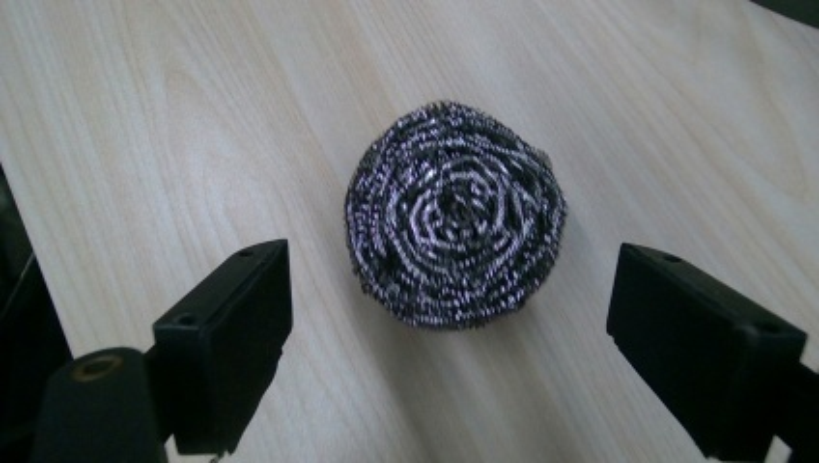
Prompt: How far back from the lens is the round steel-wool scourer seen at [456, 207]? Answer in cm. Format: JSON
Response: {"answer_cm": 10.1}

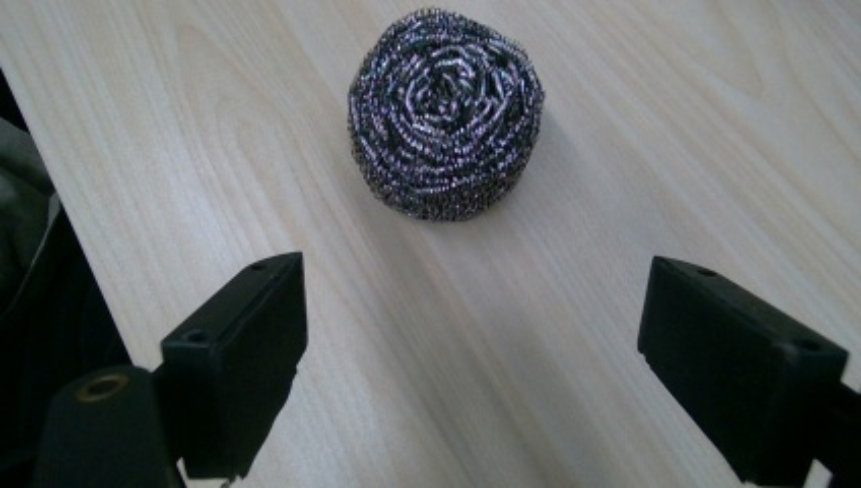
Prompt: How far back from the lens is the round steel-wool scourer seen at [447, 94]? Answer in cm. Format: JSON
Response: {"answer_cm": 12.1}

